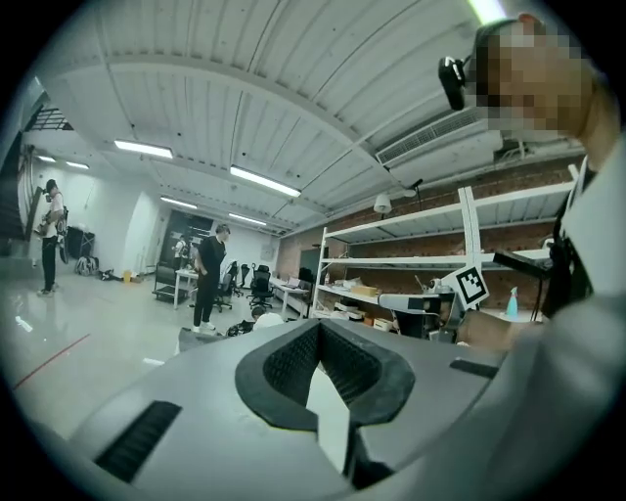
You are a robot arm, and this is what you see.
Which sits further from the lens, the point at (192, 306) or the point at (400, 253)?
The point at (192, 306) is the farther one.
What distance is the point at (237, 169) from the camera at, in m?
About 1.93 m.
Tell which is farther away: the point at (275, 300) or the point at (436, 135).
My answer is the point at (275, 300).
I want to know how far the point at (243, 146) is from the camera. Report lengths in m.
That's 1.91 m.
